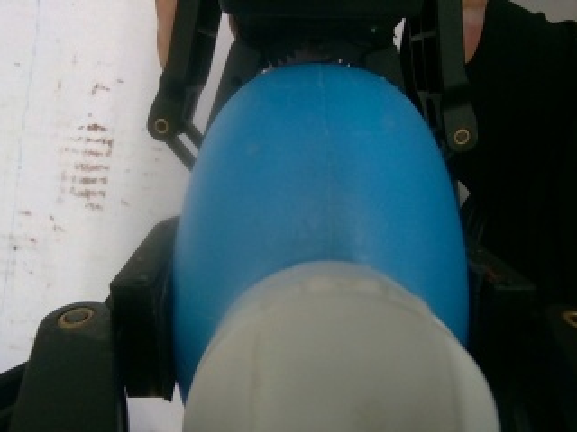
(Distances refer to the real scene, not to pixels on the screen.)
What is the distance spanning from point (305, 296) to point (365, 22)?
91 millimetres

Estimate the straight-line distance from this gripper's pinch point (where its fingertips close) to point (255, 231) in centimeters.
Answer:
5.4

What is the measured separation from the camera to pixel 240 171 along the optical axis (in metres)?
0.064

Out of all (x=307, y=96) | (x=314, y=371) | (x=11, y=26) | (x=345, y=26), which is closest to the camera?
(x=314, y=371)

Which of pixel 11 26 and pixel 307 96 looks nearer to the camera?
pixel 307 96

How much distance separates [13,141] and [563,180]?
0.502m

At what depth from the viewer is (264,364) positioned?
1.84 inches

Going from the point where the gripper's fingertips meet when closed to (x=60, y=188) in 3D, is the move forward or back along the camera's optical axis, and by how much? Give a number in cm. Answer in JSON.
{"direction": "forward", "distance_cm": 20.7}

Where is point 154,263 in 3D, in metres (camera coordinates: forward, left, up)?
(0.074, 0.026, -0.009)

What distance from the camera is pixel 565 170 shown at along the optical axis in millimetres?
390

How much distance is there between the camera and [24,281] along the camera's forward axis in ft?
1.060

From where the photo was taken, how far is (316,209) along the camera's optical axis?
6.0 centimetres

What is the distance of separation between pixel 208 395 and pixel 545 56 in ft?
1.690

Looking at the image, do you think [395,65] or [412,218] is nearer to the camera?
[412,218]

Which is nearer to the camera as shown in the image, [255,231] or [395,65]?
[255,231]

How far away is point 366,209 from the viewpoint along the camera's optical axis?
0.061 meters

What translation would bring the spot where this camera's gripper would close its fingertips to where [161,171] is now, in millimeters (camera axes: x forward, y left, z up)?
(212, 110, 45)

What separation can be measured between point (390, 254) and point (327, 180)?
0.049ft

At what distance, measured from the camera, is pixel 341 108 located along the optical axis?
6.5 cm

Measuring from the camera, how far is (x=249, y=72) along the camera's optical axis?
109 millimetres

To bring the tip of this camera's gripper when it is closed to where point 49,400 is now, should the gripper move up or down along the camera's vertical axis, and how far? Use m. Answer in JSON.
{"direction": "down", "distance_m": 0.017}

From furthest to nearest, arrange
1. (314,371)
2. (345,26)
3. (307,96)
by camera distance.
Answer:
(345,26)
(307,96)
(314,371)

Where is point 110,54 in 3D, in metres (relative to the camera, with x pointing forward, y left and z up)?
(0.318, 0.149, 0.135)

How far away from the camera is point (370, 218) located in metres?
0.061

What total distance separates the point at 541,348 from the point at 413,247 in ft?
0.089

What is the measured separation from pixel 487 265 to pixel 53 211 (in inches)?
13.46

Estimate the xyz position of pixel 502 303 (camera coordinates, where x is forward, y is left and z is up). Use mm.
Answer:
(71, -38, -15)
